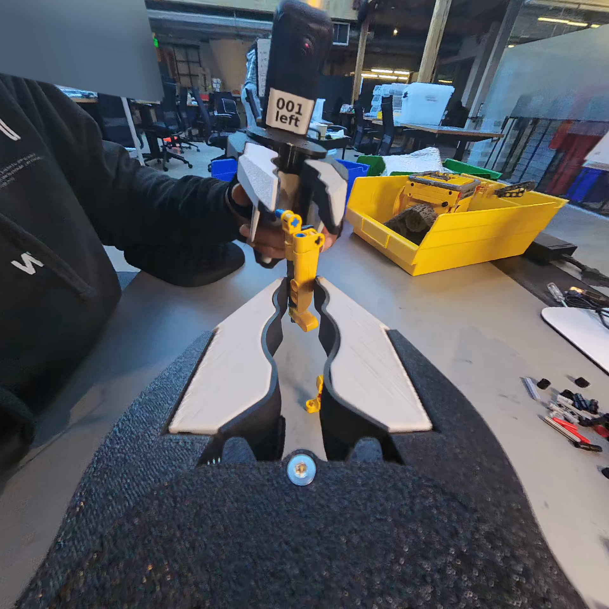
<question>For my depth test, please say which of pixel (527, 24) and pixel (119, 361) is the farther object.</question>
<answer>pixel (527, 24)</answer>
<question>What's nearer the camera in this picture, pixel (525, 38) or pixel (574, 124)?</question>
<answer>pixel (574, 124)</answer>
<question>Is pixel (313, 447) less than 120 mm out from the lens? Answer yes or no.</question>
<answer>No.</answer>
